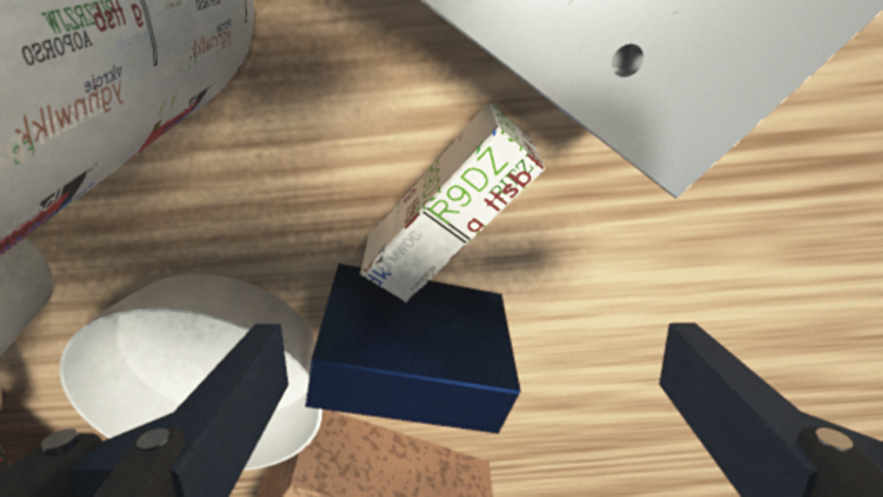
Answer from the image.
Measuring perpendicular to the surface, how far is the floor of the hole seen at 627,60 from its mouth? 8 mm.
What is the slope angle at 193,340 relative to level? 0°.
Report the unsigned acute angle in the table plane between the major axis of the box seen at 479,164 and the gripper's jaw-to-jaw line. 49°.
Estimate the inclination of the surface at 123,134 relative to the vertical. 0°.
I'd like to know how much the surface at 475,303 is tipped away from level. 90°.
